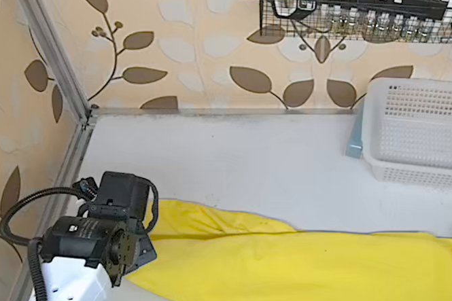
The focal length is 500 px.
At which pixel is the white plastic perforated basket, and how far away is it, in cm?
(415, 132), 119.0 cm
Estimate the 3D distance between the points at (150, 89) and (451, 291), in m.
0.813
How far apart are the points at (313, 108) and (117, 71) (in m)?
0.480
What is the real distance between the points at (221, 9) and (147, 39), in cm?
19.9
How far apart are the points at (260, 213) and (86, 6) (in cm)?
56.4
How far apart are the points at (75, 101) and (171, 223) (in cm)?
43.9
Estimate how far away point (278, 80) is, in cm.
119.2
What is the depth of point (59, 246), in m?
0.528
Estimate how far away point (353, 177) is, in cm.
112.0
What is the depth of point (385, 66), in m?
1.164
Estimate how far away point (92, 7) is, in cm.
104.8
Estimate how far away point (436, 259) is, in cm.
94.2
